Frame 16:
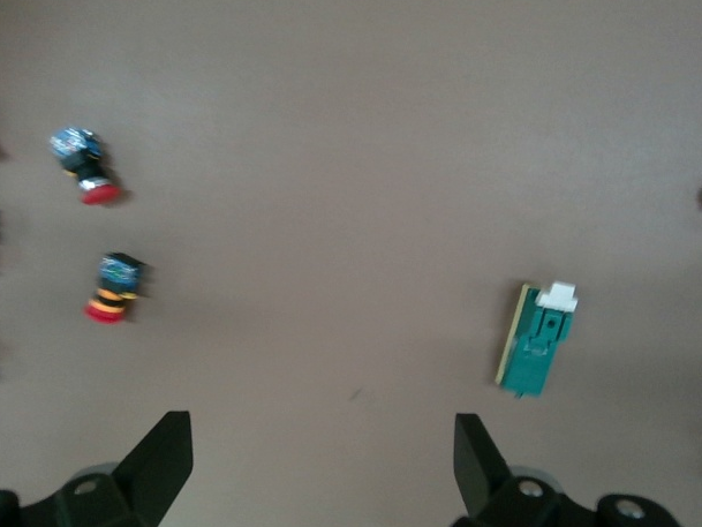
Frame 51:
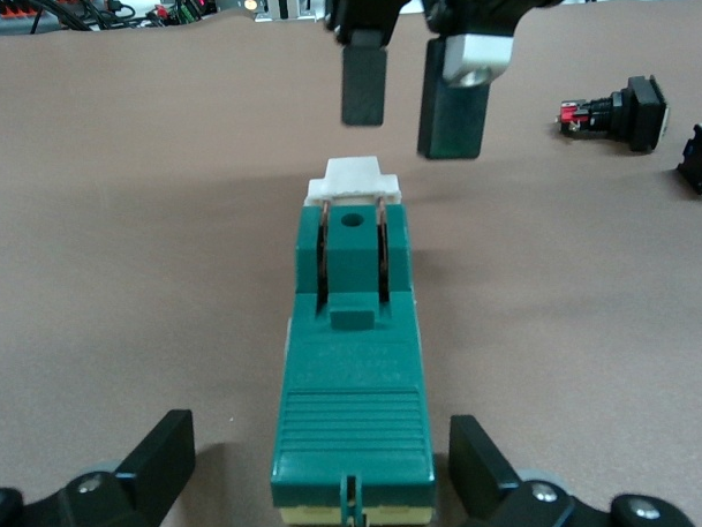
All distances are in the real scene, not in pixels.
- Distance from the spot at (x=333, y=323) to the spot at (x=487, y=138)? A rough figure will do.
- 9 inches
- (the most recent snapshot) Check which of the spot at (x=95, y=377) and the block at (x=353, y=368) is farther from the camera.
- The spot at (x=95, y=377)
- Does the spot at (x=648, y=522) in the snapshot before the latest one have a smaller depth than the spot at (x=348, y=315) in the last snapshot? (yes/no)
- Yes
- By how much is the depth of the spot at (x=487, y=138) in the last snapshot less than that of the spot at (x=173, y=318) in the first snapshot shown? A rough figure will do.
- 8 inches
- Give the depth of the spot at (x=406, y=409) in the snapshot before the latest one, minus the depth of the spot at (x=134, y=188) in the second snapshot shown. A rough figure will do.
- 10 inches
